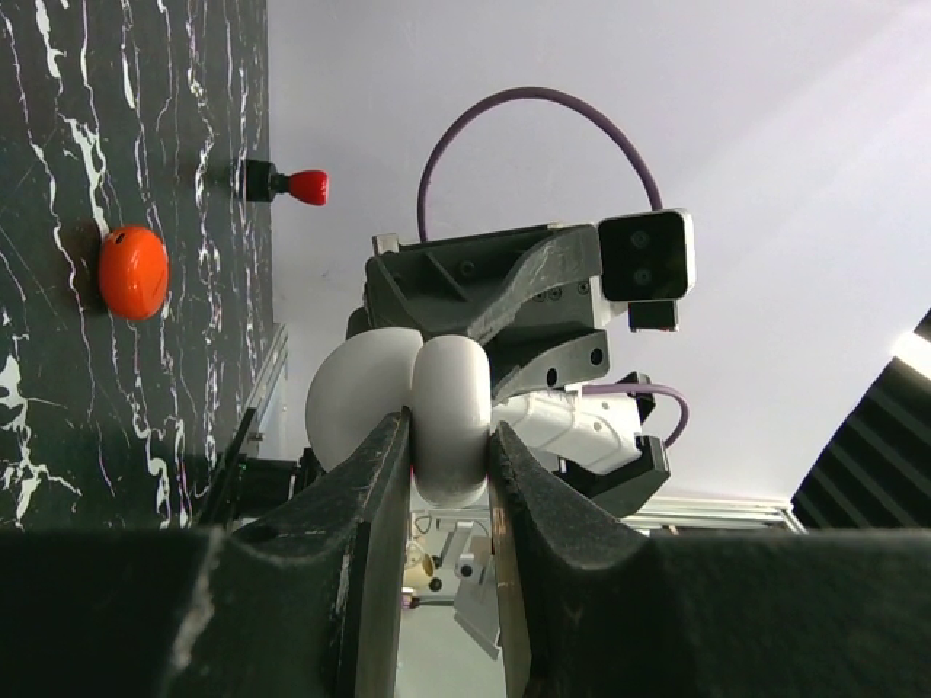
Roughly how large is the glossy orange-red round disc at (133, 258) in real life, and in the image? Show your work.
Real size ≈ 4.8 cm
Edges: (133, 226), (133, 319)
Size in the image = 319 − 226 = 93 px
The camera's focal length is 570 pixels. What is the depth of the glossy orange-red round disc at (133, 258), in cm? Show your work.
Depth = focal length × real size / size in the image = 570 × 4.8 / 93 = 29.4 cm
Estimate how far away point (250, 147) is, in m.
0.562
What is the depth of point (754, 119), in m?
0.688
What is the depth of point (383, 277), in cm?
21.0
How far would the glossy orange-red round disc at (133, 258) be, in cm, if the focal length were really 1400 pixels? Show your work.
Depth = focal length × real size / size in the image = 1400 × 4.8 / 93 = 72.3 cm
